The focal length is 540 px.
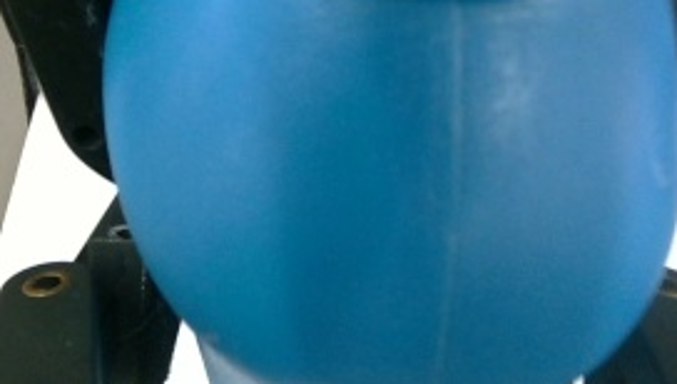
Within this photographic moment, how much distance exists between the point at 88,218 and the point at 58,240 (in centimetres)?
2.1

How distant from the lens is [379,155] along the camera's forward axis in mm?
50

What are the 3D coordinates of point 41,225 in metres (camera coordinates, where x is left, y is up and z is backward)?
(0.180, -0.021, -0.309)

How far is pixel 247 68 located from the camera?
0.047m

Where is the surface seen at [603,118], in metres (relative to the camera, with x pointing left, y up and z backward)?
(-0.024, 0.007, -0.052)

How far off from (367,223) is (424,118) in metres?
0.011

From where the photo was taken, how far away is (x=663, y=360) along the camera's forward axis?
6.7cm

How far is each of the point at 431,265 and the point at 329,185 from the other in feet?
0.043

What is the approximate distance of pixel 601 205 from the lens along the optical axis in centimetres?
5.4

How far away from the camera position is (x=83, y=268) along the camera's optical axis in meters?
0.076

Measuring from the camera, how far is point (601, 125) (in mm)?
52

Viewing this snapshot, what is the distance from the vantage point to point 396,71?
46 mm

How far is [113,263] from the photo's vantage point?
80 mm

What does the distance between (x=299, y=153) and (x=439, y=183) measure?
1.3 cm

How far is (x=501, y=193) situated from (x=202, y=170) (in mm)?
28

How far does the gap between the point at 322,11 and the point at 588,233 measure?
0.033 meters

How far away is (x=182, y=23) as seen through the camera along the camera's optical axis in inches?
1.90

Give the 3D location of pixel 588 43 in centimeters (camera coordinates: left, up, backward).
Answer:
(-2.2, 1.3, -4.9)
